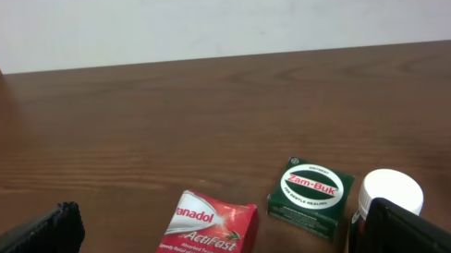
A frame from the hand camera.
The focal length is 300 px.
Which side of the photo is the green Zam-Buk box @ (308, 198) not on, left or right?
Left
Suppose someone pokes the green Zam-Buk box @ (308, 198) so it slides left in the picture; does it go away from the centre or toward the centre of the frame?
Toward the centre
